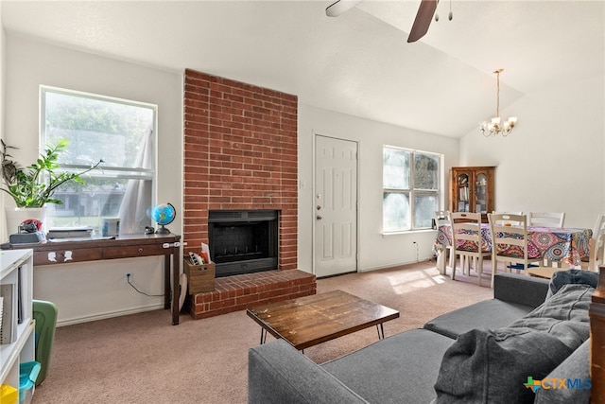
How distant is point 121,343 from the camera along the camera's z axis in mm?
2309

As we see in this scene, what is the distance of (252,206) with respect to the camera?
11.8 feet

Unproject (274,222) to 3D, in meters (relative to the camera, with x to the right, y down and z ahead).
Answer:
(-0.35, 0.26, 3.85)

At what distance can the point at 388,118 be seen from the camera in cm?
489

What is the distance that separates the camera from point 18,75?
8.11ft

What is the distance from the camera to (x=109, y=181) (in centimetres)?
293

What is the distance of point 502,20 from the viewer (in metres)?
3.17

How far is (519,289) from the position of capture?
6.53 feet

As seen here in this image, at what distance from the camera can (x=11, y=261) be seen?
140 cm

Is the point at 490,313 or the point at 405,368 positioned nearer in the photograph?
the point at 405,368

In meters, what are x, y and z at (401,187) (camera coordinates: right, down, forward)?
(1.75, -0.25, 5.37)

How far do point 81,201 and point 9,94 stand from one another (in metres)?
0.98

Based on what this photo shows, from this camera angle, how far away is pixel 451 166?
6.12 m

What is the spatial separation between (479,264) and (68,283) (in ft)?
14.8

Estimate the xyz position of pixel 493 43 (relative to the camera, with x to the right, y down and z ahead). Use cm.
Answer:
(227, -187, 359)

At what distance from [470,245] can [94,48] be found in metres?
4.83

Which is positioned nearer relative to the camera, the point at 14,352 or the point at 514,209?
the point at 14,352

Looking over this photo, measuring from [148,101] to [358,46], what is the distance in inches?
89.9

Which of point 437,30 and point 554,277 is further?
point 437,30

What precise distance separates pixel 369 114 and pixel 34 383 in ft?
14.9

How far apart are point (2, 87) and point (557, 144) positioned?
7146mm

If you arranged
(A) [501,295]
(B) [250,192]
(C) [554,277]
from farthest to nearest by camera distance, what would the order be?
(B) [250,192], (A) [501,295], (C) [554,277]

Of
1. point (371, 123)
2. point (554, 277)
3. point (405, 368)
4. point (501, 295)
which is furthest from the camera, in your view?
point (371, 123)
